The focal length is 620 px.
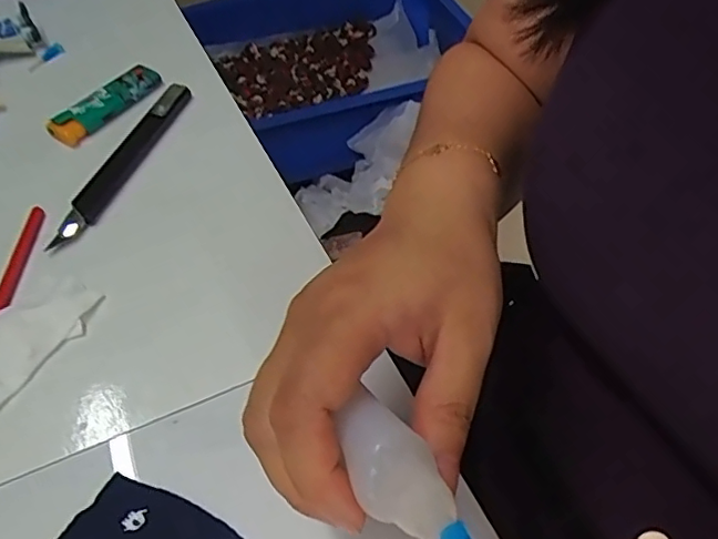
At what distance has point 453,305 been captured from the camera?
0.194 metres

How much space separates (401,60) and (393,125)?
314 millimetres

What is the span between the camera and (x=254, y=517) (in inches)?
9.81

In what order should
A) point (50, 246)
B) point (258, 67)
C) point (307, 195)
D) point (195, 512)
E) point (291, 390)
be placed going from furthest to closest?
point (258, 67) > point (307, 195) > point (50, 246) > point (195, 512) > point (291, 390)

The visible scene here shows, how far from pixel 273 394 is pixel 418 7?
3.684 ft

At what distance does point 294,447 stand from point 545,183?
151mm

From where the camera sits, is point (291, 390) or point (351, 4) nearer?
point (291, 390)

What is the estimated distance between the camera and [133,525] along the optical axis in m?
0.247

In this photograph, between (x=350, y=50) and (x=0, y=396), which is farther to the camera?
(x=350, y=50)

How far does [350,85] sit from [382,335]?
0.966 meters

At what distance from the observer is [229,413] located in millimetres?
281

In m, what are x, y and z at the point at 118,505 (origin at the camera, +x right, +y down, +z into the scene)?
(-0.097, 0.095, 0.250)

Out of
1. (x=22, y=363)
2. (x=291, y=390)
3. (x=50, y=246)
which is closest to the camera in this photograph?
(x=291, y=390)

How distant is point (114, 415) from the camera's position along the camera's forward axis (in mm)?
275

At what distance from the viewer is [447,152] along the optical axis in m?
0.262

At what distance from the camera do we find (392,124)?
0.902 meters

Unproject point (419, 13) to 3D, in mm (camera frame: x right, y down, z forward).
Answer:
(112, -472, 1145)

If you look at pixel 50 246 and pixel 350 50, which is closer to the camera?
pixel 50 246

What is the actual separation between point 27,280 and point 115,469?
0.114m

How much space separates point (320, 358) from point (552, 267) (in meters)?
0.136

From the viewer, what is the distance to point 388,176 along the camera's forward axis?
0.902m

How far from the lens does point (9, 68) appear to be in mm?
425

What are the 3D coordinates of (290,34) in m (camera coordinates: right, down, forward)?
(-0.126, -0.433, 1.145)
